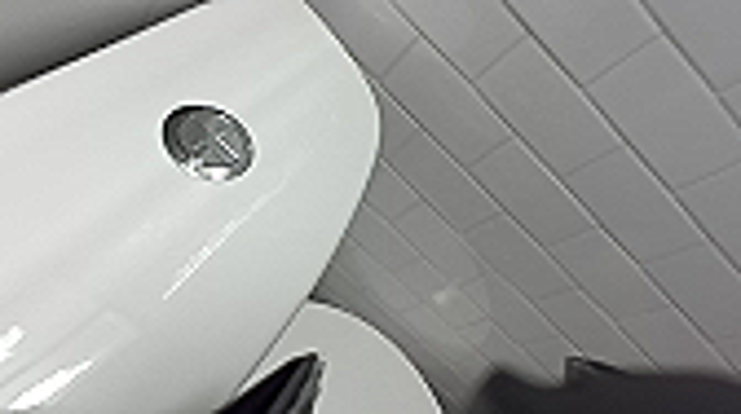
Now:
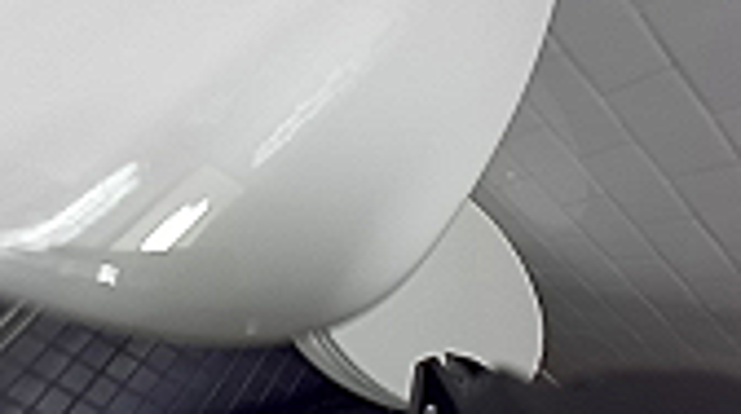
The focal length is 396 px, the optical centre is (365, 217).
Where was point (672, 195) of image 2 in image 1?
[540, 318]
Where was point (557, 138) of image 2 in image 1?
[438, 270]
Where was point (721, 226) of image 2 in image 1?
[586, 344]
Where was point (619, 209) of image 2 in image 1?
[503, 331]
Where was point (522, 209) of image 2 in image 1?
[424, 333]
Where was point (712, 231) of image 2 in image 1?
[581, 348]
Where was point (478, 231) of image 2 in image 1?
[384, 358]
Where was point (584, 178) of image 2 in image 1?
[468, 304]
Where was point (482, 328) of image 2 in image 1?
out of view
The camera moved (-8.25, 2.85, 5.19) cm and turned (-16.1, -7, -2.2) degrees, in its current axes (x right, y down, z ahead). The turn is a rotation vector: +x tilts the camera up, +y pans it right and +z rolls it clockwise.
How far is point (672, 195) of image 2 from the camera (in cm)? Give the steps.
In image 1: (540, 318)
Lens distortion: small
With the camera's turn undone = (540, 318) rotated by (16.1, 7, 2.2) degrees = (592, 215)
Shift in x = 592 - 672 = -80 px
Pixels from centre = 592 - 365 = 227 px
Depth = (focal length × move right - pixels from centre × move ahead) / shift = (396 × (-8.25) - 227 × 5.19) / (-80) = (-3267 - 1178.13) / (-80) = -4445.13 / (-80) = 55.6 cm
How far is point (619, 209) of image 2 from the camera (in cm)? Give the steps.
In image 1: (503, 331)
Lens distortion: small
With the camera's turn undone = (503, 331) rotated by (16.1, 7, 2.2) degrees = (550, 225)
Shift in x = 550 - 619 = -69 px
Pixels from centre = 550 - 365 = 185 px
Depth = (focal length × move right - pixels from centre × move ahead) / shift = (396 × (-8.25) - 185 × 5.19) / (-69) = (-3267 - 960.15) / (-69) = -4227.15 / (-69) = 61.3 cm
